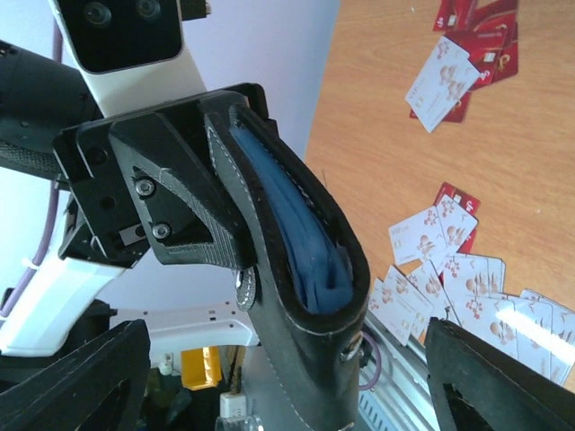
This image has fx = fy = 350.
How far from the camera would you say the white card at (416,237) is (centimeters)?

44.7 cm

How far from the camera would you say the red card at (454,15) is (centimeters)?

41.0 cm

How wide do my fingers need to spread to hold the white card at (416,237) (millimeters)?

54 mm

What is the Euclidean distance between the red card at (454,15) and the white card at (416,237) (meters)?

0.267 m

